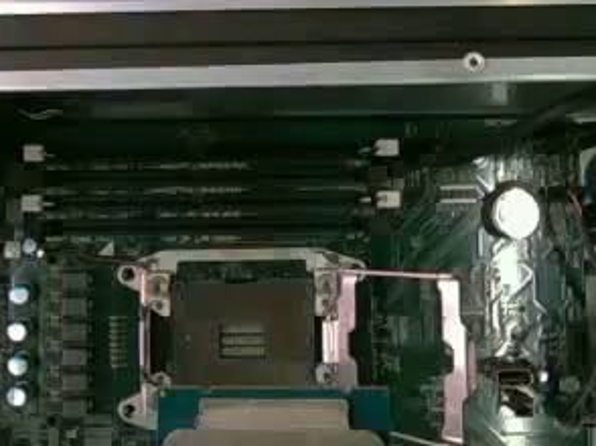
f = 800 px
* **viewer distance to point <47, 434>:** 13.1 inches.
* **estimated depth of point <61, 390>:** 13.1 inches.
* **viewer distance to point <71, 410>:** 12.9 inches.
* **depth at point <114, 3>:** 13.9 inches.
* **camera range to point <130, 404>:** 13.2 inches.
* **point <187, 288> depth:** 13.2 inches.
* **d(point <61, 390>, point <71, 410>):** 0.4 inches.
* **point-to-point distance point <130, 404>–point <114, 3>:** 6.9 inches.
